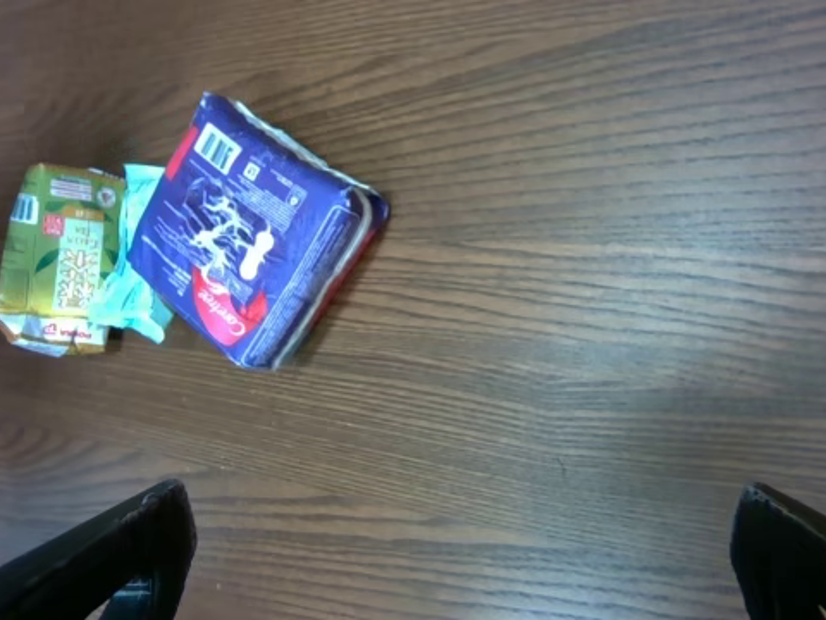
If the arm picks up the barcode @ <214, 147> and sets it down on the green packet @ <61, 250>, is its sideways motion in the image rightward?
no
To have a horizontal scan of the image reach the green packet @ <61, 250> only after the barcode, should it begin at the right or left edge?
right
